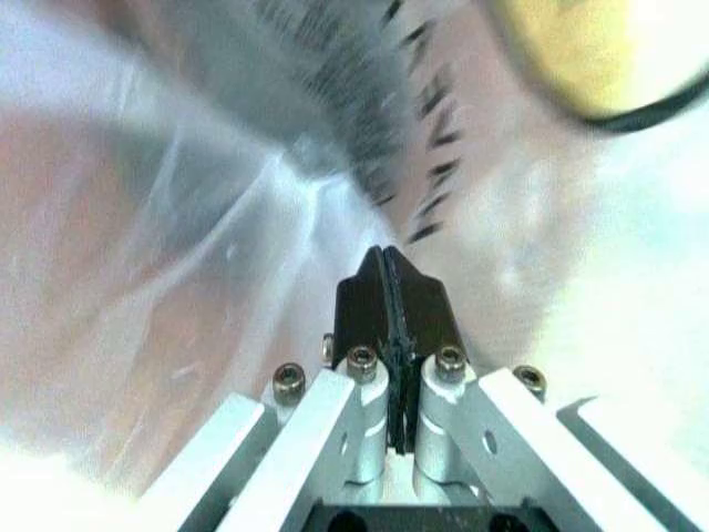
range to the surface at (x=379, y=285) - 118 mm
